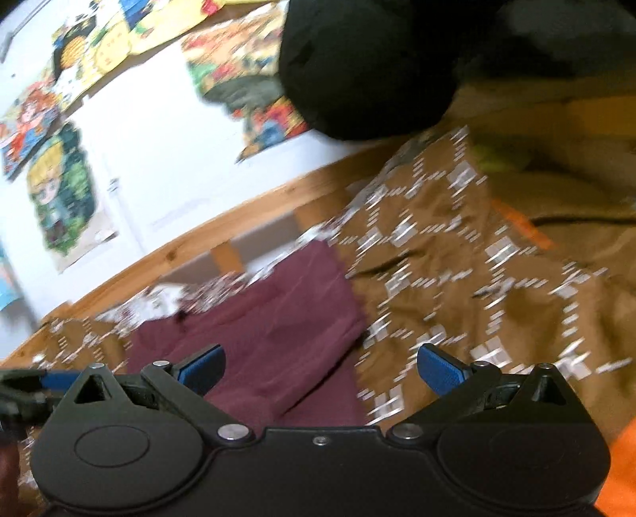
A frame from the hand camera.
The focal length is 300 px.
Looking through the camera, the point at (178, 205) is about 605 mm away.
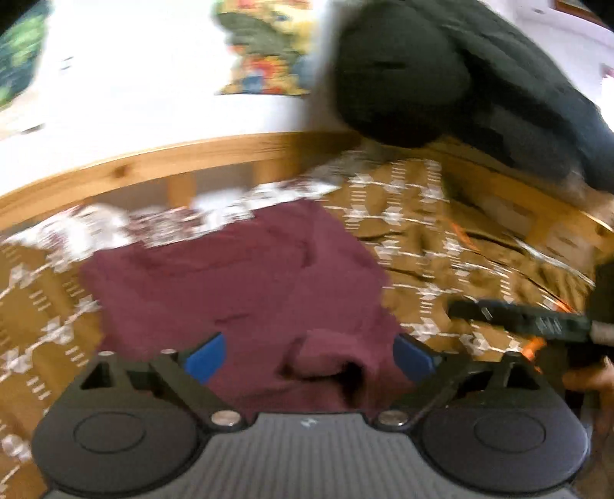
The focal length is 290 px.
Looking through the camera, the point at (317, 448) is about 50 mm away.
